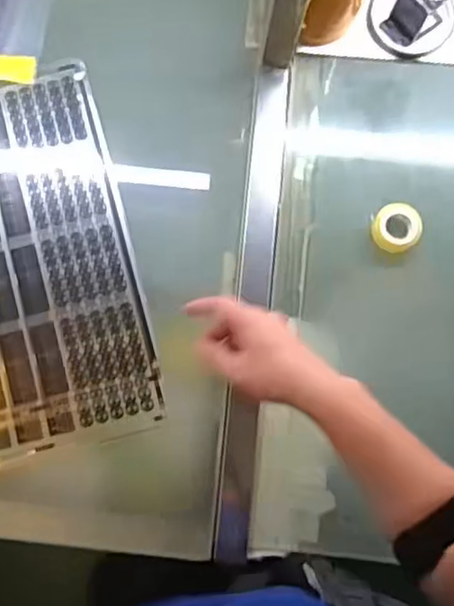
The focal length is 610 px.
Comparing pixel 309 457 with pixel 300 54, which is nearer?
pixel 309 457

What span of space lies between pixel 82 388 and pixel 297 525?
23.4 centimetres

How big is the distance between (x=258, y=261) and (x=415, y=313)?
15.6 centimetres

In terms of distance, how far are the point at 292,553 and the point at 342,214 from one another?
12.81 inches

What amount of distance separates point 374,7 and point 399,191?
7.66 inches

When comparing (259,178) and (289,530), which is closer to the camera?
(289,530)

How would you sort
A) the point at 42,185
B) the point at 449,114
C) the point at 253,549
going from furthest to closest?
the point at 449,114 → the point at 42,185 → the point at 253,549

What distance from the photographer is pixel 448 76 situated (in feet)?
2.18

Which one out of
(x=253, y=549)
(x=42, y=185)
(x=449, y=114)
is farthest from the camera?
(x=449, y=114)

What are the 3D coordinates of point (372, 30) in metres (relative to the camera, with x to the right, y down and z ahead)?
(0.144, -0.273, 0.661)

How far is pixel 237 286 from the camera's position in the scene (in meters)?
0.59

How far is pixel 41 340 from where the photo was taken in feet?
1.84

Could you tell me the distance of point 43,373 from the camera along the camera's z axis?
1.815 feet

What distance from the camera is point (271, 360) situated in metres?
0.46

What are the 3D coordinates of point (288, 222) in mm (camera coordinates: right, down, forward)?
(57, -76, 613)

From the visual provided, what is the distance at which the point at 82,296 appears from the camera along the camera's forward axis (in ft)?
1.88

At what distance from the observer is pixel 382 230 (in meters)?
0.60

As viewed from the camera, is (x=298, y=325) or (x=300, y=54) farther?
(x=300, y=54)

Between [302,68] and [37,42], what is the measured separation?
0.890 ft

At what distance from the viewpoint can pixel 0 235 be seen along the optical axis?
58.2 centimetres

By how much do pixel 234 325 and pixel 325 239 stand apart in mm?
171

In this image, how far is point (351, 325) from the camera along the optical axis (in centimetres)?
59.8

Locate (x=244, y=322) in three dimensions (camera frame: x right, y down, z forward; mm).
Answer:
(12, 17, 487)
